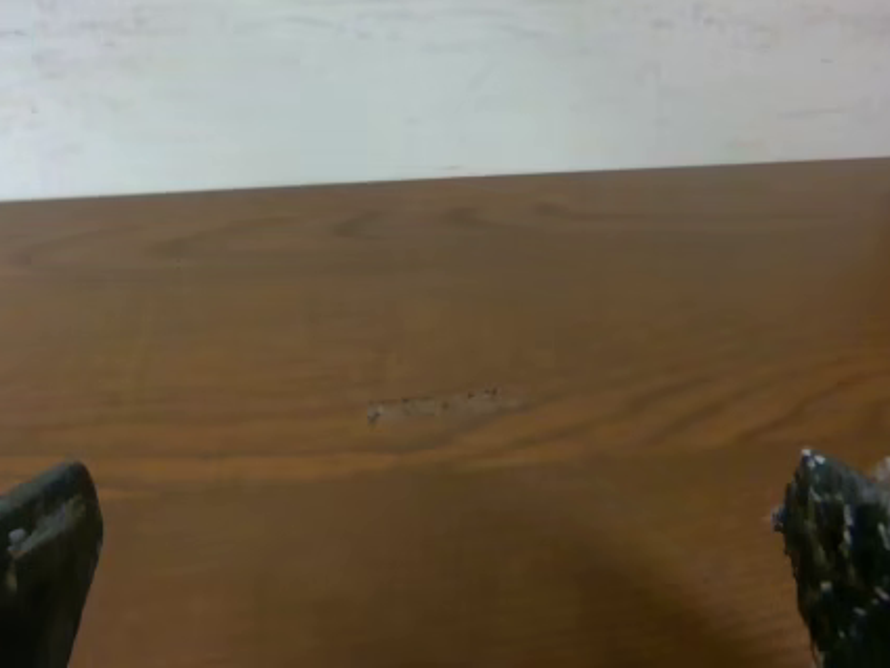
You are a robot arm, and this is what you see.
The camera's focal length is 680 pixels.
The Euclidean distance from the gripper fingertips to the faint scuff @ [441, 408] is 10 inches.
